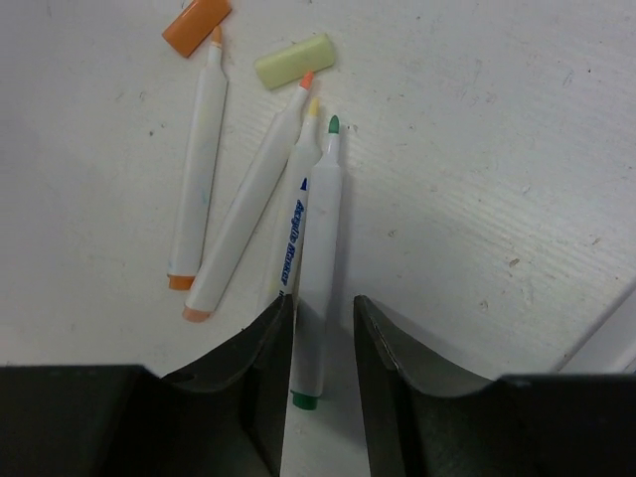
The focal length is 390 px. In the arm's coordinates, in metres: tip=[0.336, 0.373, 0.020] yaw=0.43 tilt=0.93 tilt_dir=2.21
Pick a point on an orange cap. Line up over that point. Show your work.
Orange cap: pixel (197, 20)
Where the gripper would land: (322, 291)
Error right in the picture ≈ -0.054 m
Error up in the picture ≈ 0.113 m
Picture right, in the arm's axes = (cos(yaw), sin(yaw)) = (cos(0.43), sin(0.43)) = (0.909, 0.417)
Picture up, in the arm's axes = (-sin(yaw), cos(yaw)) = (-0.417, 0.909)
Move = error right * picture right + error up * picture up = -0.054 * (0.909, 0.417) + 0.113 * (-0.417, 0.909) = (-0.096, 0.080) m
Goal = tip + move = (0.336, 0.373) + (-0.096, 0.080) = (0.240, 0.453) m
Distance to move = sqrt((-0.096)^2 + 0.080^2) = 0.125 m
Lined up already (within 0.02 m)? 0.125 >= 0.02, so no
